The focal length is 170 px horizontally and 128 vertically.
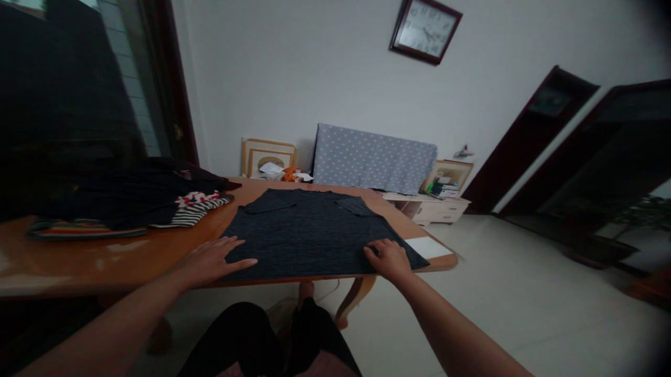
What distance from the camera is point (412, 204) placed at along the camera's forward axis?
6.659 feet

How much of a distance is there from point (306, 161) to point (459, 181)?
84.11 inches

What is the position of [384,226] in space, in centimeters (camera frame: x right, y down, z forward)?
(18.5, 16.9, 65.0)

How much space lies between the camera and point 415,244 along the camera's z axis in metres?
0.561

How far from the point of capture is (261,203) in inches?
26.72

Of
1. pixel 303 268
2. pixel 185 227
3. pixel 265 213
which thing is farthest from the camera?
pixel 265 213

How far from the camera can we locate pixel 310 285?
940mm

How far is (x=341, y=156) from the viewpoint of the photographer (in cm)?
157.8

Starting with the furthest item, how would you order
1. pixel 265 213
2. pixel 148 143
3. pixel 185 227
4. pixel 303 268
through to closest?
pixel 148 143
pixel 265 213
pixel 185 227
pixel 303 268

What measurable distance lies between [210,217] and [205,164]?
1390 mm

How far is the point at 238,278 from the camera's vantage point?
0.338m

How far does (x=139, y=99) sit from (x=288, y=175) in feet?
3.700

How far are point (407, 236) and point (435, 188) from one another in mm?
1949

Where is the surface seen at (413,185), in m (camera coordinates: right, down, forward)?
(0.938, -0.129, 2.041)

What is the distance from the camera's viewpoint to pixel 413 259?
489 mm

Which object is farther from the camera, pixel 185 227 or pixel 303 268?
pixel 185 227

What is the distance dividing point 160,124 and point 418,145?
214.3cm

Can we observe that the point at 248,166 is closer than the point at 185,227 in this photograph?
No

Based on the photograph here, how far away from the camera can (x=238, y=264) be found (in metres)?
0.354

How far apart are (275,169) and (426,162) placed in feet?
5.376

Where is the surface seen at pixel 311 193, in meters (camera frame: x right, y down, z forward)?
(-0.135, -0.002, 0.883)

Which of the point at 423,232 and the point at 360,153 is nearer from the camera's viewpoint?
the point at 423,232

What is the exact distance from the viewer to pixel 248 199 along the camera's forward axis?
2.282ft
